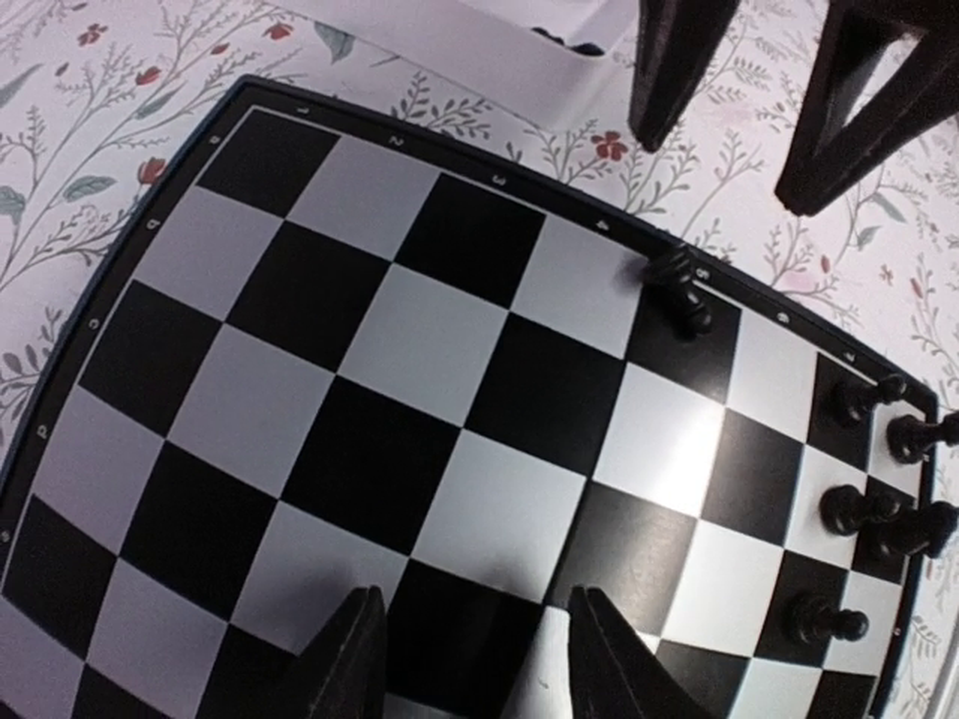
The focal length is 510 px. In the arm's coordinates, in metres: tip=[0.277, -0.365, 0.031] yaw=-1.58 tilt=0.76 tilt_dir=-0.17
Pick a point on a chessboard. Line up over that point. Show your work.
Chessboard: at (364, 355)
Going straight down, the gripper lands at: (470, 601)
Offset right in the image ≈ -0.025 m
Offset up in the image ≈ 0.056 m
Image right, in the arm's axes = (cos(yaw), sin(yaw)) = (cos(-1.58), sin(-1.58)) = (-0.009, -1.000)
Image up, in the arm's axes = (-sin(yaw), cos(yaw)) = (1.000, -0.009)
Move = offset right × image right + offset up × image up = -0.025 × (-0.009, -1.000) + 0.056 × (1.000, -0.009) = (0.056, 0.024) m
Target = tip + move = (0.277, -0.365) + (0.056, 0.024) = (0.333, -0.341) m
Distance to move = √(0.056² + 0.024²) = 0.061 m
Lined up before moving (within 0.02 m)? 0.061 ≥ 0.02, so no
